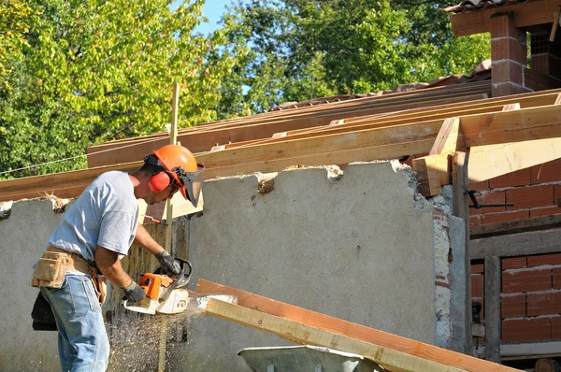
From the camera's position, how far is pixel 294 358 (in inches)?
223

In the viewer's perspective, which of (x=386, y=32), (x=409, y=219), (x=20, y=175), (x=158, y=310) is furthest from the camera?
(x=386, y=32)

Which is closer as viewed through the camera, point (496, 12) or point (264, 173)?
point (264, 173)

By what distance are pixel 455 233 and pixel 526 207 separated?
10.4 feet

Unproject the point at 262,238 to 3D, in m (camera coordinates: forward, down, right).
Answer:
(8.15, 0.46, -0.16)

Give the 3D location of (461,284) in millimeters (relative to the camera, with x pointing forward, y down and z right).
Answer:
(7207, 766, 1405)

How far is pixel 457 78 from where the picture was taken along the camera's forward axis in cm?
1273

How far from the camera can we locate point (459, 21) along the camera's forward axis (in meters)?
11.5

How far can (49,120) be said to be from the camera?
2116cm

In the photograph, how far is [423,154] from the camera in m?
8.66

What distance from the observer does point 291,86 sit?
30438mm

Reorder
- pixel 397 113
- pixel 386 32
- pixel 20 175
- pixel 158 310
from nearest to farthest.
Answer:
pixel 158 310
pixel 397 113
pixel 20 175
pixel 386 32

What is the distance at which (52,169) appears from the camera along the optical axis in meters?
20.8

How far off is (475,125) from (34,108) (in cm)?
1607

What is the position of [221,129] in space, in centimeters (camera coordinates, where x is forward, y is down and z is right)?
(1085, -66, -69)

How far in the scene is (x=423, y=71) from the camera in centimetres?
2650

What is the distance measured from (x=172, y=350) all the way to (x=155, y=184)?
2.84 meters

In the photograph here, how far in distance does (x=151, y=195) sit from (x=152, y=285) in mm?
591

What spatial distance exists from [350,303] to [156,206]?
7.05 ft

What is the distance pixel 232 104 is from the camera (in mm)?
28672

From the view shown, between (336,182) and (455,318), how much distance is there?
58.9 inches

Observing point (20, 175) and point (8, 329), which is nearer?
point (8, 329)

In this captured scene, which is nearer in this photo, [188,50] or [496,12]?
[496,12]
